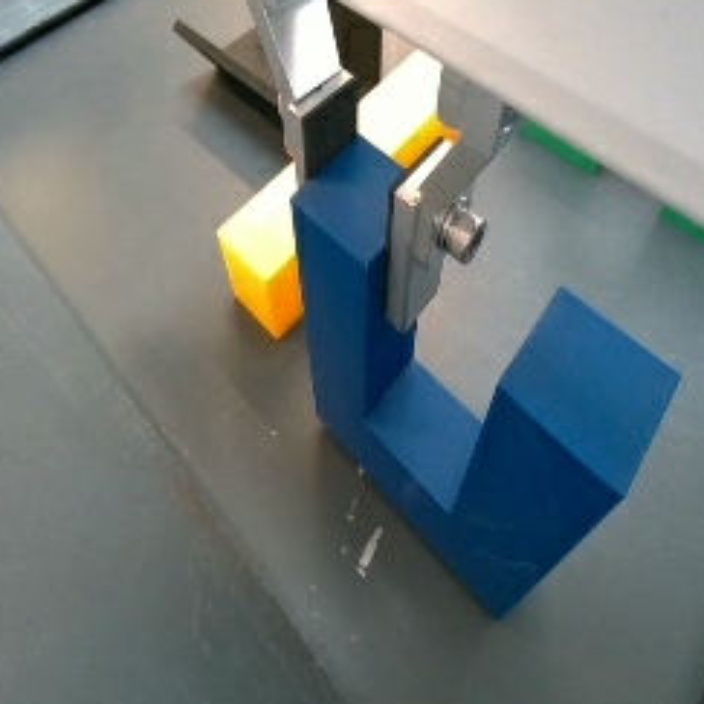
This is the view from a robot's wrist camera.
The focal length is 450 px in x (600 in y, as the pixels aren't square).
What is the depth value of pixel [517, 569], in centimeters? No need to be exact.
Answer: Roughly 14 cm from the viewpoint.
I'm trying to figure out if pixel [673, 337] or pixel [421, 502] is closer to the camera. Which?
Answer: It looks like pixel [421, 502] is nearer.
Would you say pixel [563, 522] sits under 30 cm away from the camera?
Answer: Yes.
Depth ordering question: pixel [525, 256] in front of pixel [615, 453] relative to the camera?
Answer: No.
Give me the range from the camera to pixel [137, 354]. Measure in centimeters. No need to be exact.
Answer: 24 cm or so.
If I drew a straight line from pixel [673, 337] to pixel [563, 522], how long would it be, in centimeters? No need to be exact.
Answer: Roughly 17 cm in a straight line.
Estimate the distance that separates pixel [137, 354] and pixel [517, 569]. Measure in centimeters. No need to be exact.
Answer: Best guess: 20 cm.
